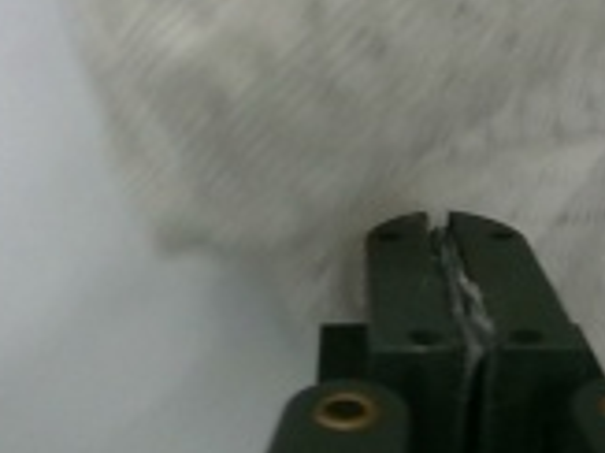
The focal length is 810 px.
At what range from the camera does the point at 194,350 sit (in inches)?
5.17

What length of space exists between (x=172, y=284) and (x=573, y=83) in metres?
0.072

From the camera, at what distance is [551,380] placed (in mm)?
74

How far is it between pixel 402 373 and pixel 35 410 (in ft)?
0.256

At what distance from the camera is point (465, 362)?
7.8 cm

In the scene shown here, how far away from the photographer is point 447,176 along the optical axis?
11.4 centimetres

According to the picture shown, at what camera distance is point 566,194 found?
111mm

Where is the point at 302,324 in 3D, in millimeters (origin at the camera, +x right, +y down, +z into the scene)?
(0, 14, 112)

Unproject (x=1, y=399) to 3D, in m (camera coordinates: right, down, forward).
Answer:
(-0.048, 0.028, 0.135)

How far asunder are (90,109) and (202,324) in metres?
0.048

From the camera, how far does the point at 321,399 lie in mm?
73

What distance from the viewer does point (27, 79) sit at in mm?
157

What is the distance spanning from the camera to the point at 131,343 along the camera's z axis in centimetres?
13.4

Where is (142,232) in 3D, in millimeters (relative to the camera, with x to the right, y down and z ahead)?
(-27, 1, 141)

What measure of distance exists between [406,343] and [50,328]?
0.262 feet

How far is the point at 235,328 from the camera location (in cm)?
12.7
